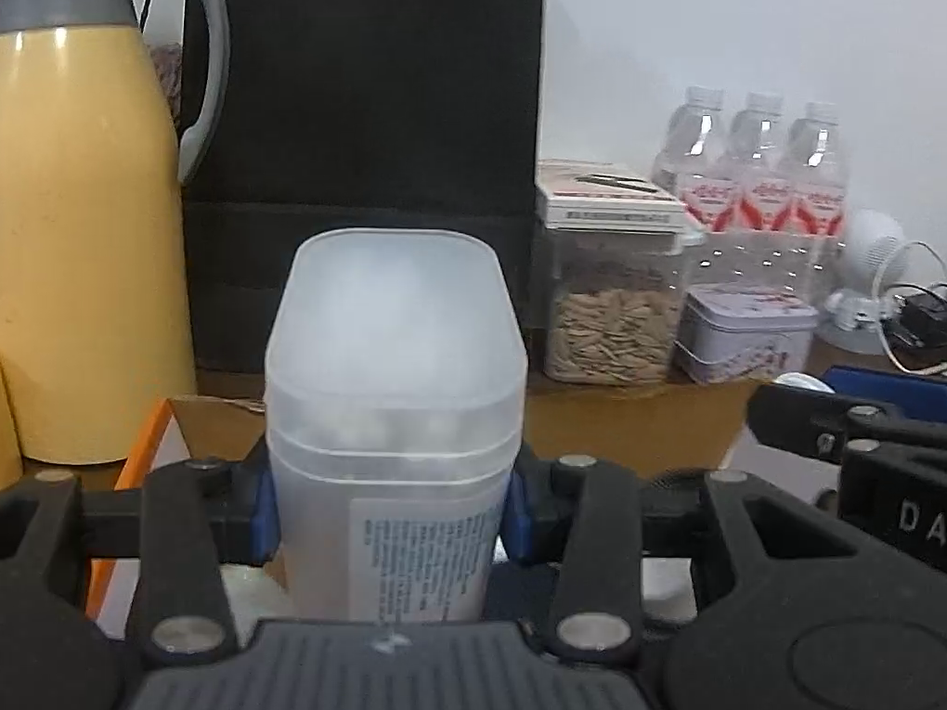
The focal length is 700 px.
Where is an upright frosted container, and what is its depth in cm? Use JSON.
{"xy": [396, 385], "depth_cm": 10.1}
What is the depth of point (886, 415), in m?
0.132
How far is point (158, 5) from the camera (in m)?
0.538
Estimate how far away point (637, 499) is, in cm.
9.1
